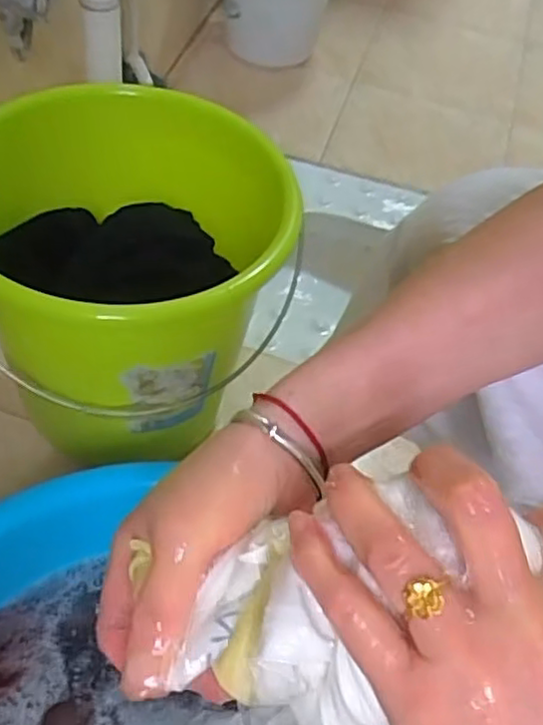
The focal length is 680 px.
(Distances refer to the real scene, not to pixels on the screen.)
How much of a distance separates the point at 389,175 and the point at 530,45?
0.568 metres

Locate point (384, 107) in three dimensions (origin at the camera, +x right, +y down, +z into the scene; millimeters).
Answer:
(199, -457, 1270)

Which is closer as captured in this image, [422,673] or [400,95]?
[422,673]

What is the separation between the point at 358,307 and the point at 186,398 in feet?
0.651

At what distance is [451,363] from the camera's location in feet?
1.034

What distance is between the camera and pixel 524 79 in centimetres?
142.5

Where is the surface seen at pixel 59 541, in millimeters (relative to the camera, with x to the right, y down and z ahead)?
(-183, 154, 563)

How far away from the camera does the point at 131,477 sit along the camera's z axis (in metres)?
0.561

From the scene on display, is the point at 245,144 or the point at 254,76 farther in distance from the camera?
the point at 254,76

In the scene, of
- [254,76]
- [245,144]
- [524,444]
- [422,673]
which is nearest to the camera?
[422,673]

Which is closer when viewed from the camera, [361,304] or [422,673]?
[422,673]

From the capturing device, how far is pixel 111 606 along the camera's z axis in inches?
10.97

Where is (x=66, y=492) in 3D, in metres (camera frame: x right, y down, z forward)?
(-0.170, 0.107, 0.543)

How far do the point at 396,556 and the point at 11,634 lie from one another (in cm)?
45.9

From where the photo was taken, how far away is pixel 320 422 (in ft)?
0.990

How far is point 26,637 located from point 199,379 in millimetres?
271

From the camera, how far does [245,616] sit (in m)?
0.256

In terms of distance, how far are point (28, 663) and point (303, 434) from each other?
0.390m

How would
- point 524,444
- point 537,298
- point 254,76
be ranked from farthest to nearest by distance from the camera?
point 254,76 > point 524,444 > point 537,298

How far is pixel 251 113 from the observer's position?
1.171m

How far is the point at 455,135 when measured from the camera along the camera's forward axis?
4.118 ft

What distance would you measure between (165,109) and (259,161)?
0.348ft

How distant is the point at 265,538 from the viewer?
10.48 inches
